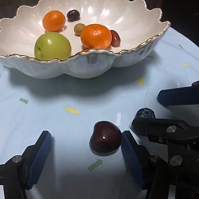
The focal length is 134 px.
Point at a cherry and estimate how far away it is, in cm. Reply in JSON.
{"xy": [104, 140], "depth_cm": 10.3}
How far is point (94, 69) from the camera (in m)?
0.114
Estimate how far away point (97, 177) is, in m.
0.101
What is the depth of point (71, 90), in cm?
16.0
